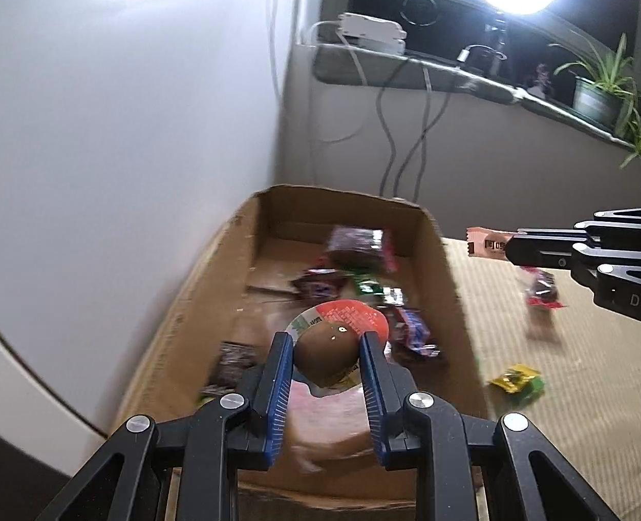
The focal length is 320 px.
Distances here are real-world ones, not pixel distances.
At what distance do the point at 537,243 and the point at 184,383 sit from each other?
0.219 metres

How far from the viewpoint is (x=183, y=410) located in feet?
0.510

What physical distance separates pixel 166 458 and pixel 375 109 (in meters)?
0.634

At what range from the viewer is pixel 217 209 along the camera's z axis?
0.360 metres

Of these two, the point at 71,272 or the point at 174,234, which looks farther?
the point at 174,234

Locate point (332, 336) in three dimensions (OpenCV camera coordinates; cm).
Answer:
(0.4, 2.9, 11.9)

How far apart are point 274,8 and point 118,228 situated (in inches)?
16.11

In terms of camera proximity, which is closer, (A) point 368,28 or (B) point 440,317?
(B) point 440,317

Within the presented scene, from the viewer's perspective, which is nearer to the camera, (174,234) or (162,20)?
(162,20)

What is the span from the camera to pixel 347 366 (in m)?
0.117

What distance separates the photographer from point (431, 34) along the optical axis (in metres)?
1.451

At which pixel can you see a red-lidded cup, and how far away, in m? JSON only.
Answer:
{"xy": [332, 350], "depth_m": 0.116}

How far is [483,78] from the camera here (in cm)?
49.8

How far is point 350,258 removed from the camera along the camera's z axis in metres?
0.279

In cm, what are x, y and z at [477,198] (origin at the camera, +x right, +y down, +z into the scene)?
(36.1, -14.3, 65.2)

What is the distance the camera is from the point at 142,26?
0.450ft

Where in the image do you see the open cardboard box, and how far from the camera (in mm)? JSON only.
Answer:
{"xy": [429, 237], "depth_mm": 276}

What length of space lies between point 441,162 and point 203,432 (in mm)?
669

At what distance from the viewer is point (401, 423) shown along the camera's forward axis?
7.4cm

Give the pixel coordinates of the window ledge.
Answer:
(413, 68)
